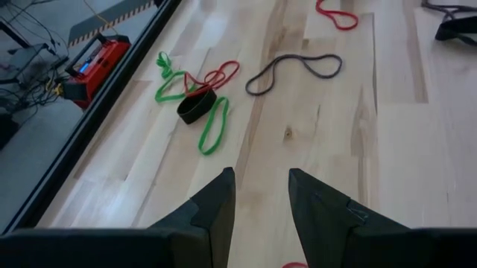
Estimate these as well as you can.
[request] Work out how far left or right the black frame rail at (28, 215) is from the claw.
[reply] left 25.8 cm
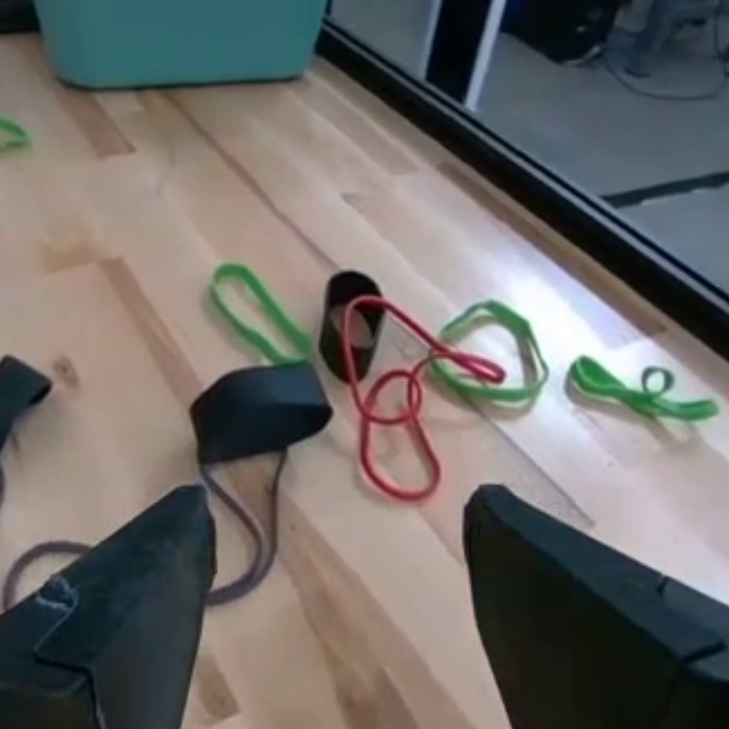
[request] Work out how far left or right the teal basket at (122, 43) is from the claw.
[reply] left 11.0 cm
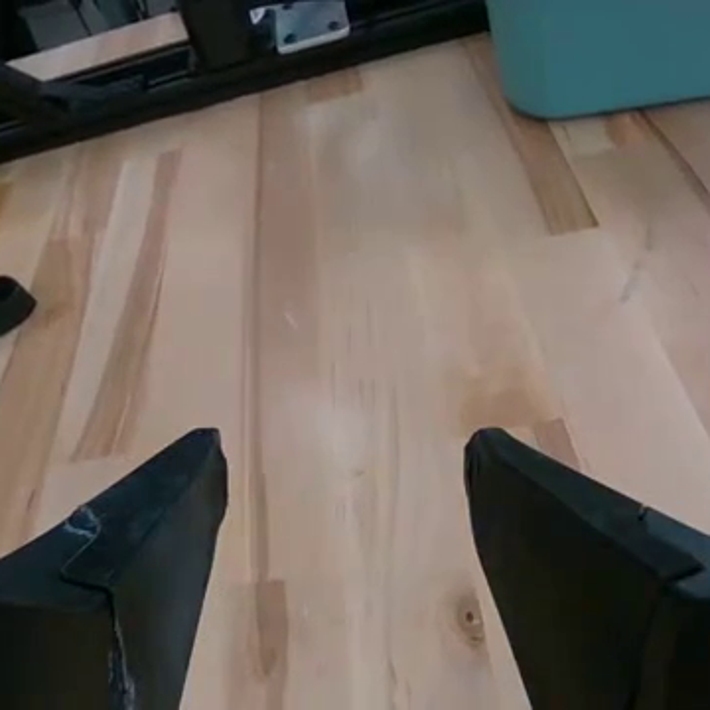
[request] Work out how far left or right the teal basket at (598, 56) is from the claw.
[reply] right 13.6 cm
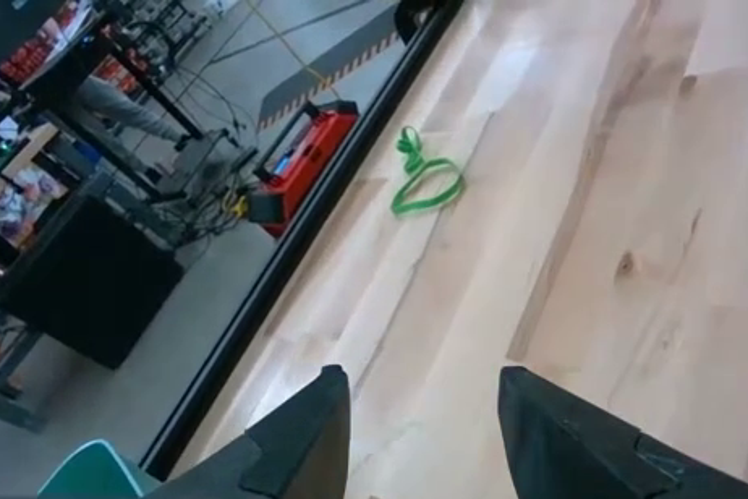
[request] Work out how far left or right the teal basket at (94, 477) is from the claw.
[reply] left 19.2 cm
